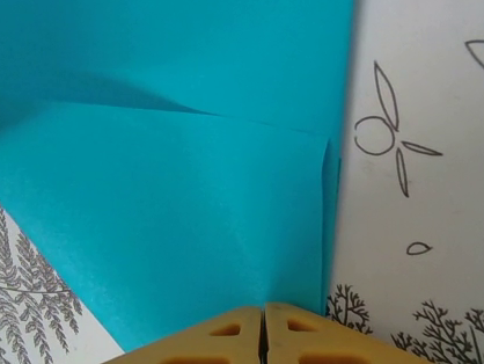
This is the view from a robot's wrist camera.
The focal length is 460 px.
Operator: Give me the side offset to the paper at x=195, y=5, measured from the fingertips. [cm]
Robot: Probably 1.3 cm left.
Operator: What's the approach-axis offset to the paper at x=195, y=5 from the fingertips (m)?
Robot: 0.022 m along the approach axis.
